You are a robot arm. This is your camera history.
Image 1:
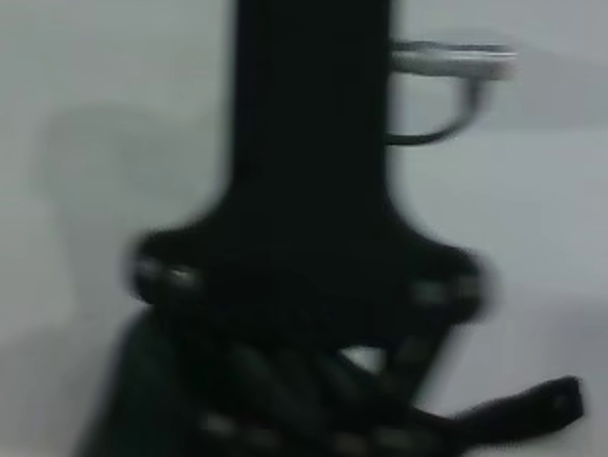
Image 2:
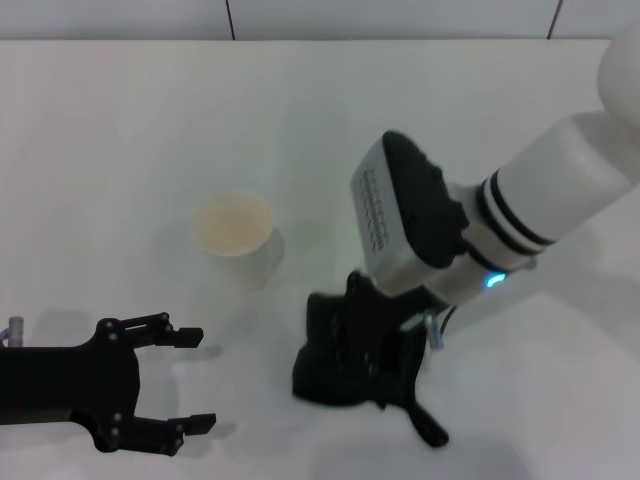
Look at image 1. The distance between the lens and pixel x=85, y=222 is 17.9 inches.
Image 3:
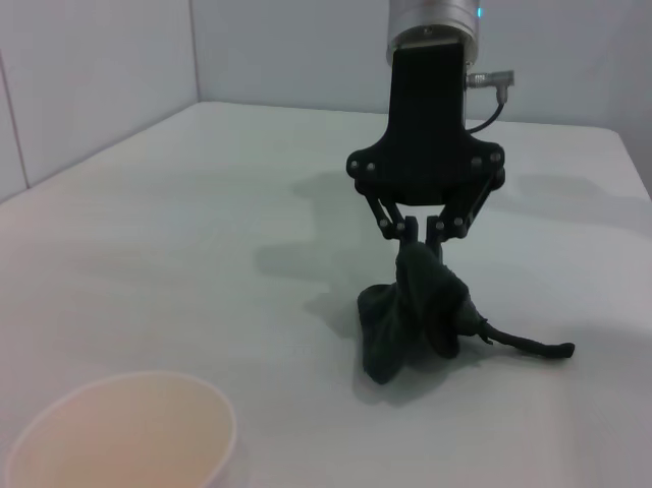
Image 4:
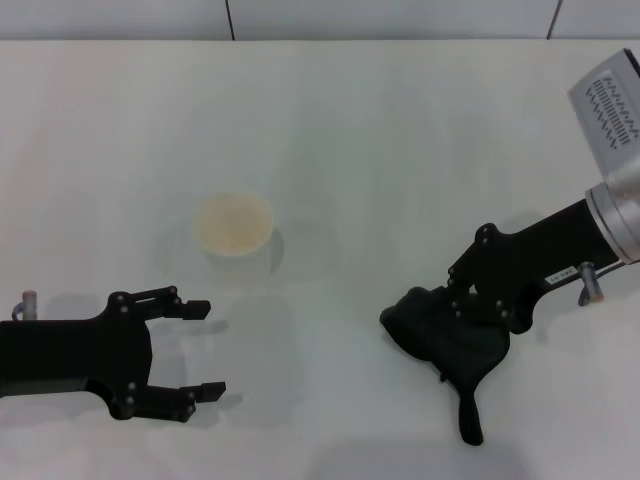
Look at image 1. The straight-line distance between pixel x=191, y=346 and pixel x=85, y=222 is 6.2 inches.
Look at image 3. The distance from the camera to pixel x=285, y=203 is 23.4 inches.
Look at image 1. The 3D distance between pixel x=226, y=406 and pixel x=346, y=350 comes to 1.3 inches.
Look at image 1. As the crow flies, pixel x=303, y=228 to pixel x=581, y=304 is 6.6 inches.
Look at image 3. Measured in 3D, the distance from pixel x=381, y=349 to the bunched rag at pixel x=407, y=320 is 0.9 inches.
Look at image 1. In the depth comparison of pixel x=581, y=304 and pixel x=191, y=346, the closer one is pixel x=191, y=346.
